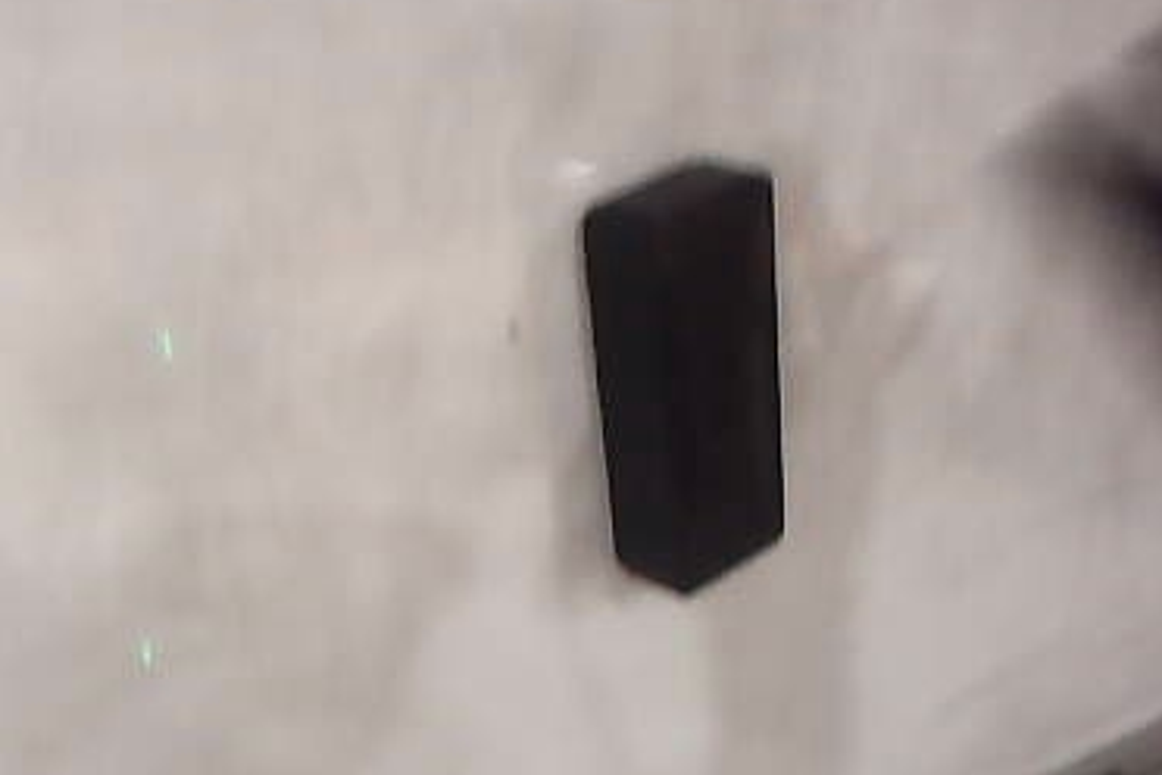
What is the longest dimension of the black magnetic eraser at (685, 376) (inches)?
5.3 in
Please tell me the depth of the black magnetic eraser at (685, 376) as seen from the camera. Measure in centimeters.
41.2 cm
